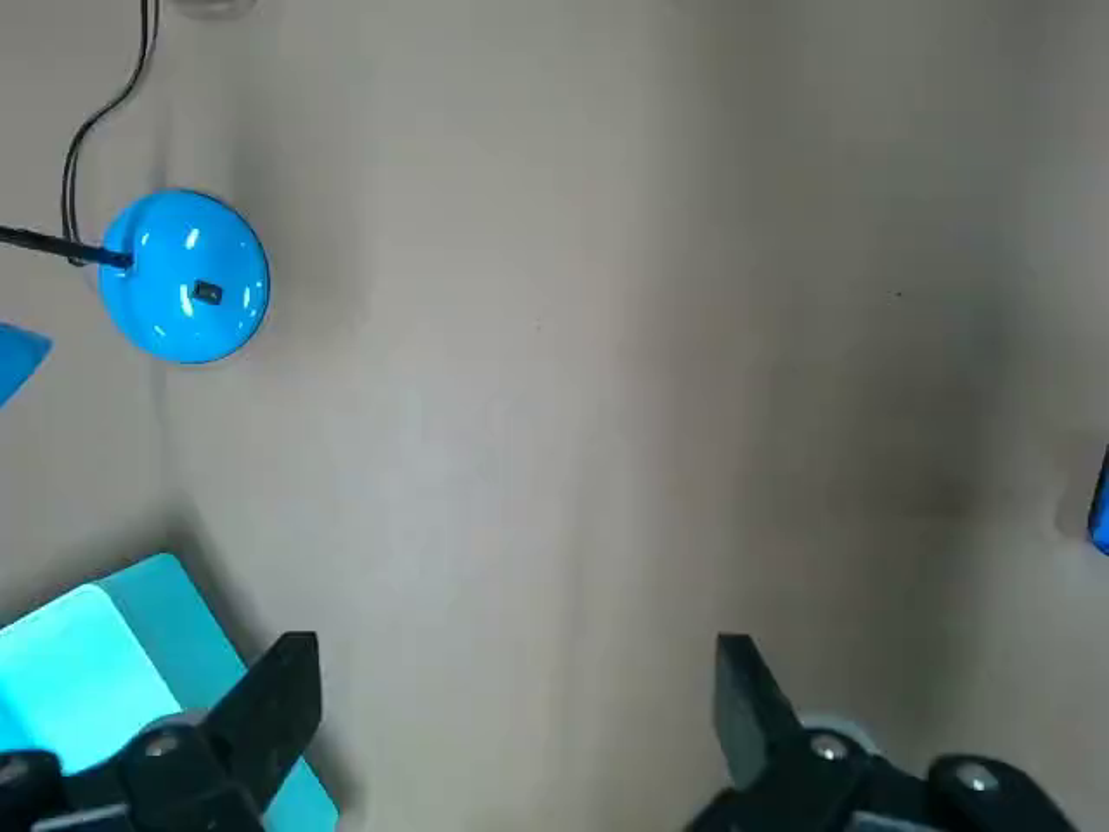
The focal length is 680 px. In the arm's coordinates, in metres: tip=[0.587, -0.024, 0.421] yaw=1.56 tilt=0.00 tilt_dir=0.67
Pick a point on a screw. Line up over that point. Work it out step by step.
Screw: at (825, 746)
Going straight down, the gripper lands at: (555, 421)
Error right in the picture: about 0.047 m
Error up in the picture: about 0.013 m, ignoring height (the point only appears below the landing spot because of the viewpoint)
Picture right, in the arm's axes = (cos(yaw), sin(yaw)) = (cos(1.56), sin(1.56)) = (0.011, 1.000)
Picture up, in the arm's axes = (-sin(yaw), cos(yaw)) = (-1.000, 0.011)
Move = error right * picture right + error up * picture up = 0.047 * (0.011, 1.000) + 0.013 * (-1.000, 0.011) = (-0.012, 0.047) m
Target = tip + move = (0.587, -0.024) + (-0.012, 0.047) = (0.575, 0.023) m
Length of the move = sqrt((-0.012)^2 + 0.047^2) = 0.049 m
Already lined up (within 0.02 m)? 0.049 >= 0.02, so no
